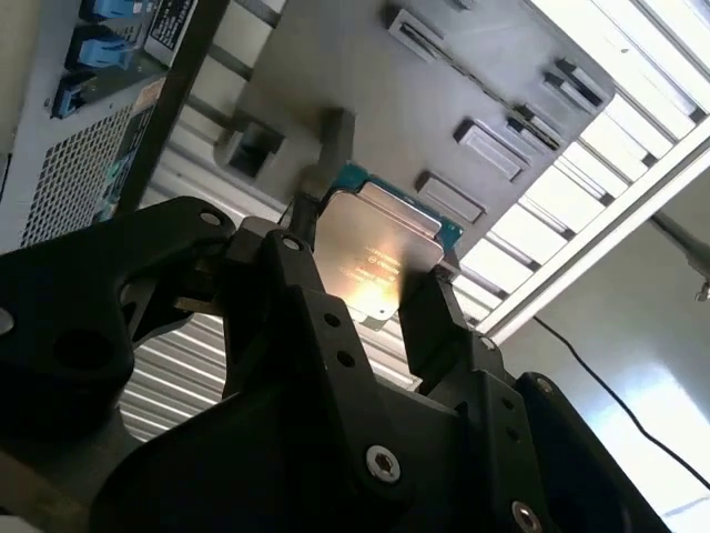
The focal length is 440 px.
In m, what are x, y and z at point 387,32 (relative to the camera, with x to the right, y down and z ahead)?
(0.022, -0.153, 0.286)

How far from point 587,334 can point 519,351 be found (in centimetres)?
23.8

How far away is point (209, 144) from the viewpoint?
1.100 feet

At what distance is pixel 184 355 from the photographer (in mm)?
463

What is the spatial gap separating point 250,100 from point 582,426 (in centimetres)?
29.1

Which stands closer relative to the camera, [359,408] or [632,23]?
[359,408]

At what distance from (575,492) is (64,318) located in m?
0.101

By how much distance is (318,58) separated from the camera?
295 mm

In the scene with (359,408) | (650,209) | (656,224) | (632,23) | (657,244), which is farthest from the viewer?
(657,244)

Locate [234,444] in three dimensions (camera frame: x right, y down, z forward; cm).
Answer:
(-1.8, 2.6, 6.5)

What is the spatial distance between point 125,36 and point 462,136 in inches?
8.59

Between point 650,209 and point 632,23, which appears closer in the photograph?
point 632,23

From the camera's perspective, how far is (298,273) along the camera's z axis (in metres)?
0.100

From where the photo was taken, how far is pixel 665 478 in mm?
1882

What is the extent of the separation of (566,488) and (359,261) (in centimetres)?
8.2

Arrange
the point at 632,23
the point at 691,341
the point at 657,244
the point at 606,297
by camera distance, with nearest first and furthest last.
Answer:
the point at 632,23
the point at 657,244
the point at 606,297
the point at 691,341

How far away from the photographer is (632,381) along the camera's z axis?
5.117 ft

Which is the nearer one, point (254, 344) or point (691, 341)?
point (254, 344)

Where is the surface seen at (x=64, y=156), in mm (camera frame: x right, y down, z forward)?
(-138, -52, 207)

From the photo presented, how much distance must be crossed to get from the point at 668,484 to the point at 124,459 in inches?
99.33

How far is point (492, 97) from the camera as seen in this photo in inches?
12.08

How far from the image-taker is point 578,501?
0.090 m

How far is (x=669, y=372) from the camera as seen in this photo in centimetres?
152.8
